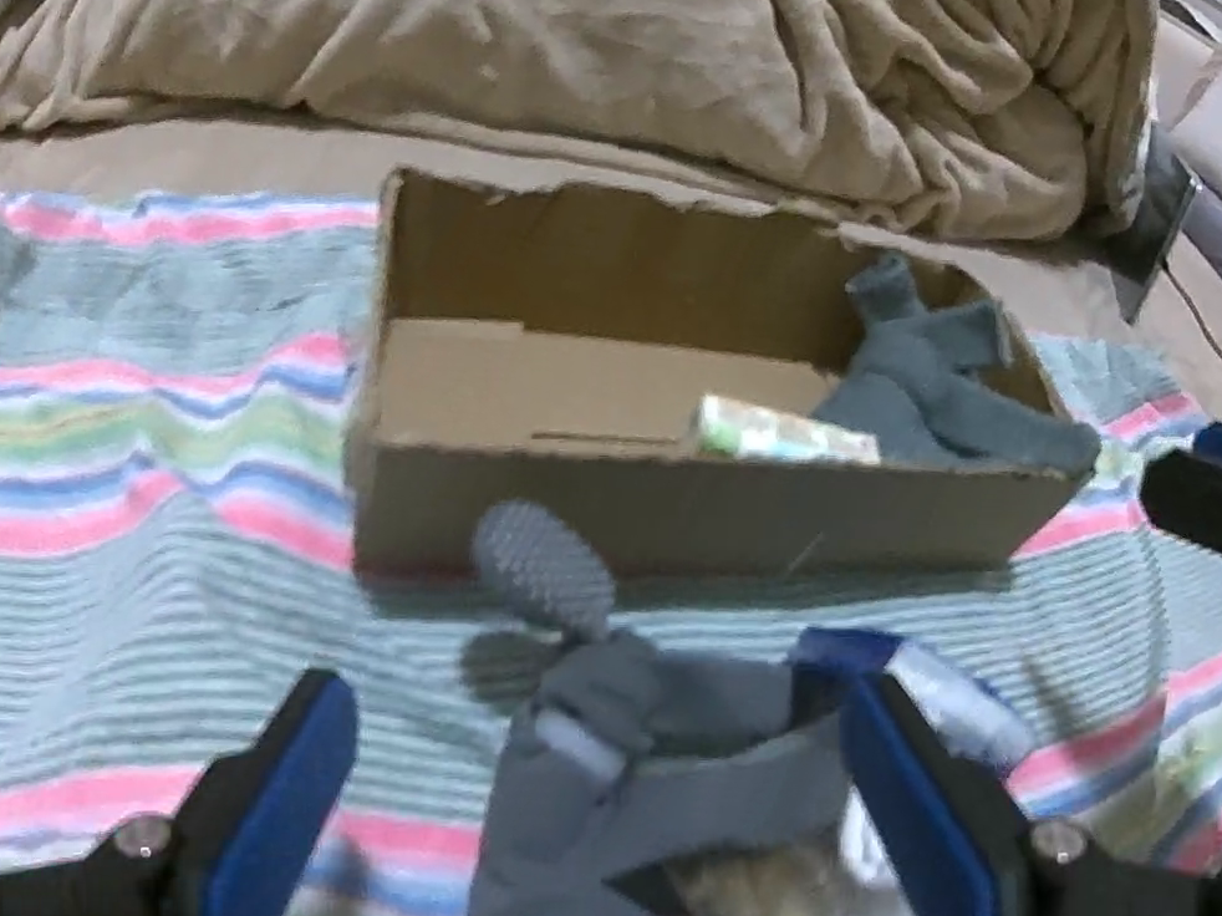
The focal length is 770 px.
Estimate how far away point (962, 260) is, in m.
0.55
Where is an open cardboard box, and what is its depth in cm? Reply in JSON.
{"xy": [724, 517], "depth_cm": 21.9}
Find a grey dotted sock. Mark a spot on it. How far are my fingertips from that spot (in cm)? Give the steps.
Where the fingertips would meet: pixel (592, 686), depth ≈ 13.1 cm
Grey dotted sock: pixel (544, 566), depth ≈ 17.7 cm
Ahead = object depth - fingertip depth = 17.7 - 13.1 = 4.6 cm
Right of the fingertips ≈ -1.1 cm
Down from the fingertips ≈ -1.6 cm
Distance = √(ahead² + right² + down²) = √(4.6² + (-1.1)² + (-1.6)²) = 5.0 cm
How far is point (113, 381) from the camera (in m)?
0.25
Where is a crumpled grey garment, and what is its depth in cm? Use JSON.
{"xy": [600, 803], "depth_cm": 17.9}
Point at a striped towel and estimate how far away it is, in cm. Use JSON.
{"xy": [15, 554], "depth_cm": 20.1}
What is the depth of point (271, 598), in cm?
18.9
